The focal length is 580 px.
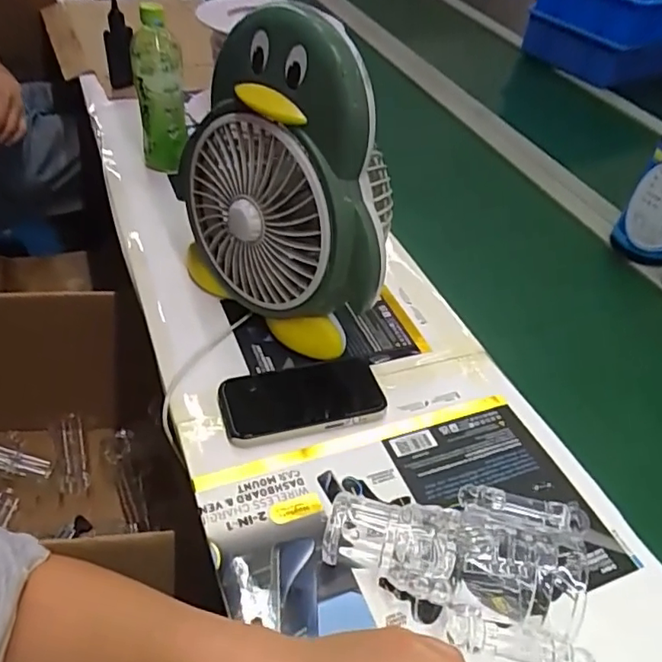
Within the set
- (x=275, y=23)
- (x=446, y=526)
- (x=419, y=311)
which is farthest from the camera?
(x=419, y=311)

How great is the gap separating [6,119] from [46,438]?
1.802ft

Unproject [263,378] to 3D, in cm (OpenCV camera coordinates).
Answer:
(-6.7, 4.8, 57.4)

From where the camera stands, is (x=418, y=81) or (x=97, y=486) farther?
(x=418, y=81)

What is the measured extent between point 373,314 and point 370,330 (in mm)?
22

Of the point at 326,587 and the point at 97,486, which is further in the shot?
the point at 97,486

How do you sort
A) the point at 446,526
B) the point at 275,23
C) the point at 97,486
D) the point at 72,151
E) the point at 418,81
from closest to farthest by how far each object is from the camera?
the point at 446,526 < the point at 275,23 < the point at 97,486 < the point at 72,151 < the point at 418,81

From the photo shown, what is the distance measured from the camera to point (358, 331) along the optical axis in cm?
64.9

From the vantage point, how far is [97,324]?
897 mm

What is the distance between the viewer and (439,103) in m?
1.296

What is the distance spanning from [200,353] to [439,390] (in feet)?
0.815

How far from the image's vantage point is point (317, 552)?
17.59 inches

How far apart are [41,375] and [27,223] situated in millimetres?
463

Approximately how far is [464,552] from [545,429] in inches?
8.53

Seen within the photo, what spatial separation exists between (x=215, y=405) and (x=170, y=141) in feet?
1.551

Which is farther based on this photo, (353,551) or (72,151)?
(72,151)

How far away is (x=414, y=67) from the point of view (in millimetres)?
1428

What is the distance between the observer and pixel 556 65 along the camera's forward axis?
1.357 meters

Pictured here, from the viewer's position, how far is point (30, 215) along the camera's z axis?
4.129ft

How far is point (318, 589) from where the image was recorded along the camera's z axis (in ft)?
1.400

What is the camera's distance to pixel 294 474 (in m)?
0.495

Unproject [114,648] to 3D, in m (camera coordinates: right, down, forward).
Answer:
(-0.113, 0.167, 0.294)

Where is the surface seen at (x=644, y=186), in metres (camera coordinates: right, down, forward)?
(0.385, -0.177, 0.735)
